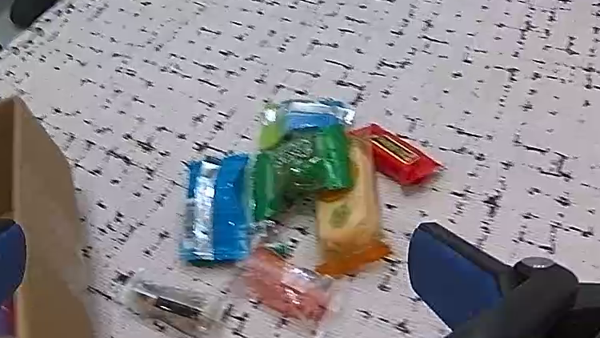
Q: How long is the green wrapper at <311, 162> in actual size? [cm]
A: 6.7 cm.
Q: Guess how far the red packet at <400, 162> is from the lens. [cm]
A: 37.3 cm.
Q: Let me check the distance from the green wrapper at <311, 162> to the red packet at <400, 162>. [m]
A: Estimated: 0.063 m.
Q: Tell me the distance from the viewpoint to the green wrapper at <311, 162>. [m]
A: Somewhere near 0.361 m.
